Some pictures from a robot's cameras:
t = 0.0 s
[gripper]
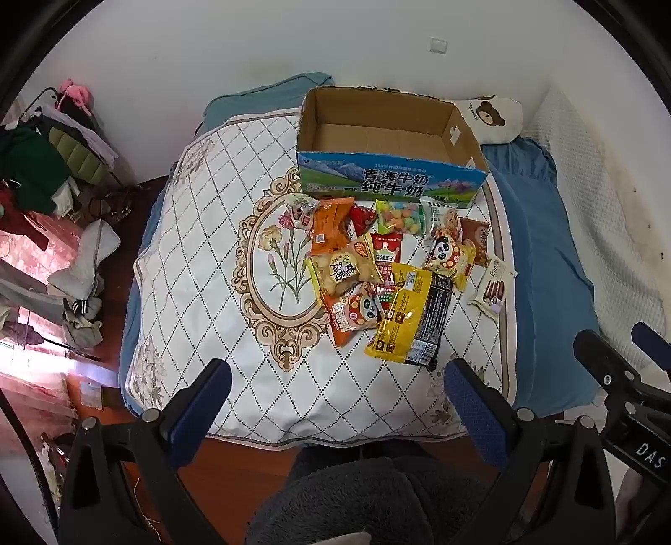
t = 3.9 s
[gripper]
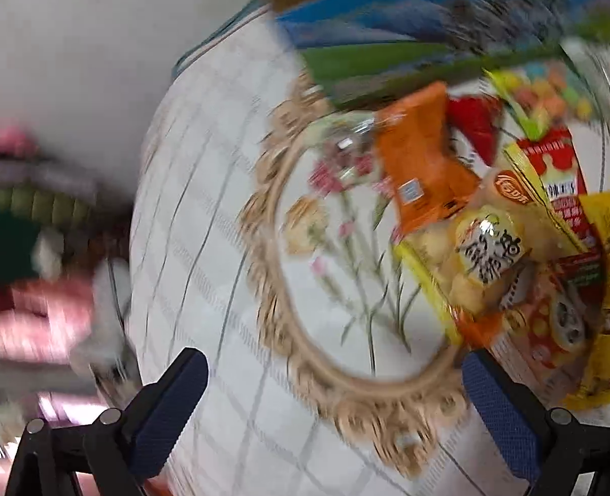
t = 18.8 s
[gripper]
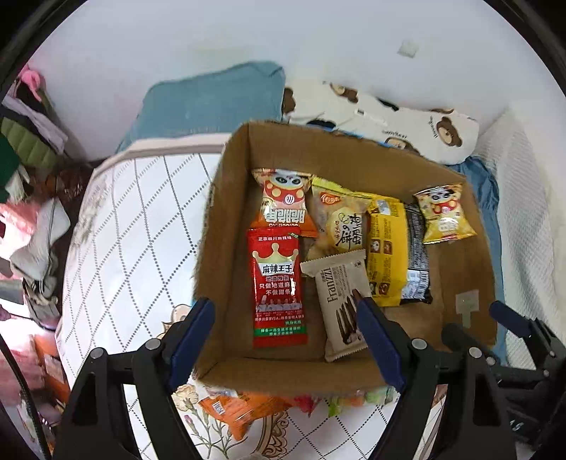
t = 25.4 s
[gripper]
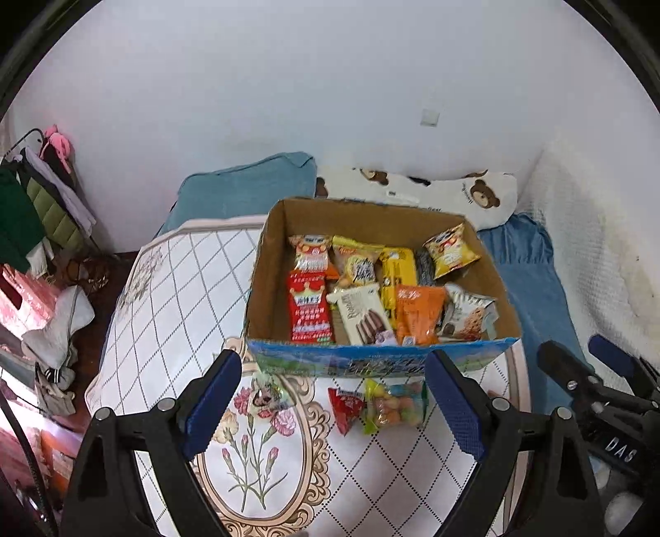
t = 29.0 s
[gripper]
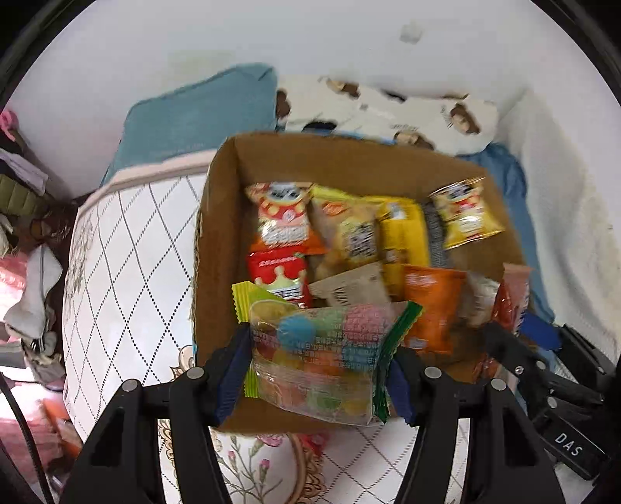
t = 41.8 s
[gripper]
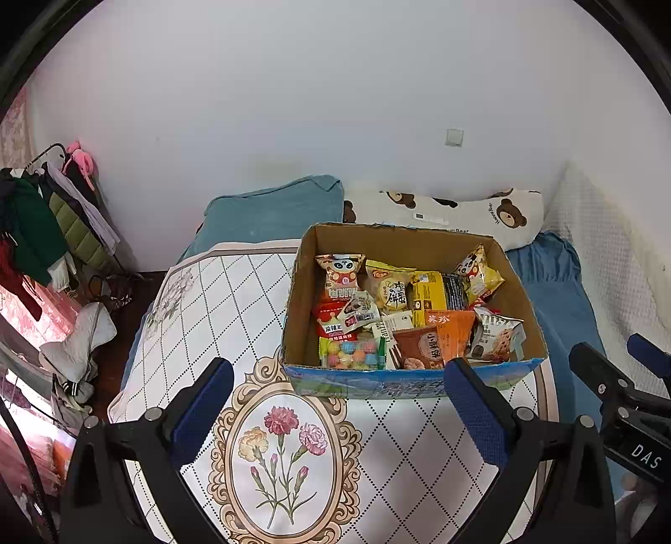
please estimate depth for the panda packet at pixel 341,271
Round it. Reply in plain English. That's 0.41 metres.
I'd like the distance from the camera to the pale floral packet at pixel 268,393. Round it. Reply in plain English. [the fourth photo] The depth is 0.31 metres.
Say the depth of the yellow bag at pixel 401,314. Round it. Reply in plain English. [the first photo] Around 0.40 metres.
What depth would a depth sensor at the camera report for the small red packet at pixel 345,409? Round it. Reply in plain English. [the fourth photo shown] Around 0.29 metres.
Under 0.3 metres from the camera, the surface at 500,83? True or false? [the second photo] true
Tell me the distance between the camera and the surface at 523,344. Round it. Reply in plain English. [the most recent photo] Looks like 0.30 metres.
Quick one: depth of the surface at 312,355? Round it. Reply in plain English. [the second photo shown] The camera is 0.23 metres from the surface at 312,355.
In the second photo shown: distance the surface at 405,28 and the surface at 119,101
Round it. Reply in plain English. That's roughly 1.48 metres.
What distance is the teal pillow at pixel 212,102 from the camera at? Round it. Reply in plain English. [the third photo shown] 0.76 metres.
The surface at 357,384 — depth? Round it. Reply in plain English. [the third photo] Its depth is about 0.14 metres.
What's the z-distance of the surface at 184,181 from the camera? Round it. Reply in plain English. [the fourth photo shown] That's 1.12 metres.
